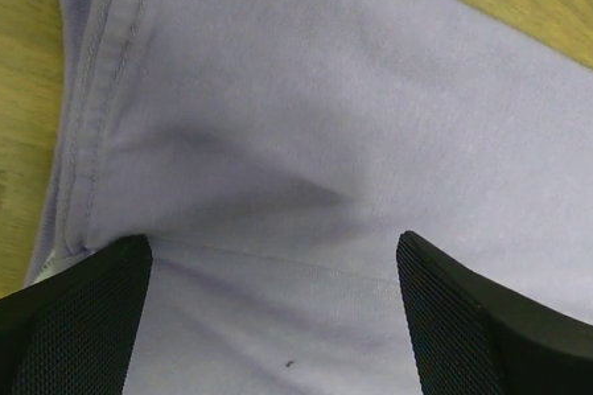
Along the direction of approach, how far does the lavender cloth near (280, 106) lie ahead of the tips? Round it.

0.03 m.

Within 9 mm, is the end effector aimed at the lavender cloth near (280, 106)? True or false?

False.

